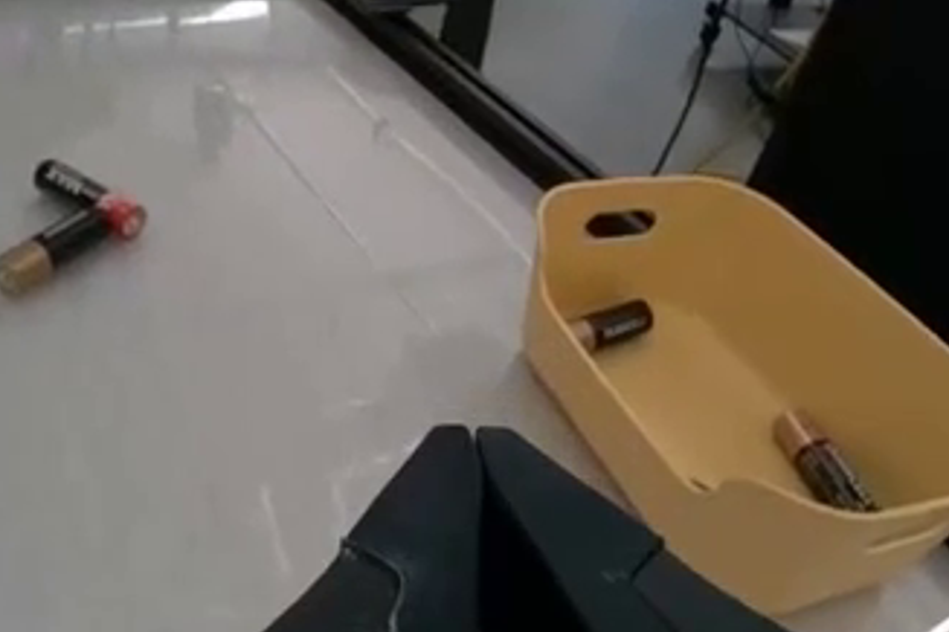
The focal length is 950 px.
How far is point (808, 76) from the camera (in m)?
1.47
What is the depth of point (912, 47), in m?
1.26
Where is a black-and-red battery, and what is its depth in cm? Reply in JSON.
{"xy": [108, 215], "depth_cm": 36.0}
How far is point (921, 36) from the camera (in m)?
1.24
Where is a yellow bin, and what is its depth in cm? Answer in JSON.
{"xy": [785, 334], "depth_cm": 34.4}
